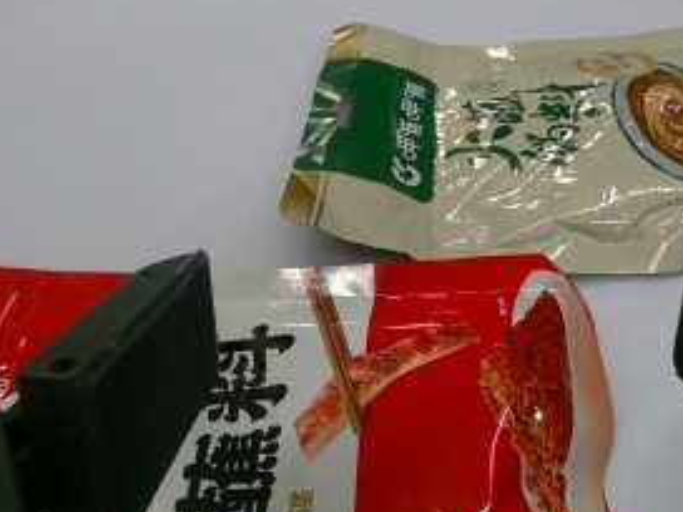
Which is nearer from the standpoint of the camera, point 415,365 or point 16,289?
point 415,365

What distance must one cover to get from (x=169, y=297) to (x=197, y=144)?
6.11 inches

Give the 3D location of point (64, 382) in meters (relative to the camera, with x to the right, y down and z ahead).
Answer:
(-0.031, 0.014, 0.064)

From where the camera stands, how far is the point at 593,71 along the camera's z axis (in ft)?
0.674

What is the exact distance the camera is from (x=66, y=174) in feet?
0.739

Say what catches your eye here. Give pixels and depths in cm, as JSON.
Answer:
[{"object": "red packet", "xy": [420, 385], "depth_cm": 13.5}]

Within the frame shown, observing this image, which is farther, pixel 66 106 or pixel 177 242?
pixel 66 106

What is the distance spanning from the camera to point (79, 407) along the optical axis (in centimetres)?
6.4

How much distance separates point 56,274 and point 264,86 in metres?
0.116

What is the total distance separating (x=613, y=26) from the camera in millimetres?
240

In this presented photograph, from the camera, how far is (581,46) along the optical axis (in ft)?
0.749

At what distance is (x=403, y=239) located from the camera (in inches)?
6.68

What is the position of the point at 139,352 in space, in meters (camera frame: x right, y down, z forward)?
(-0.026, 0.013, 0.075)

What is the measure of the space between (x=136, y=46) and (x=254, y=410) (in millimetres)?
209

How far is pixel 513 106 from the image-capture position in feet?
0.672

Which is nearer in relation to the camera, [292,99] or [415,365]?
[415,365]

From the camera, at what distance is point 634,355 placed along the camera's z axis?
0.151 metres
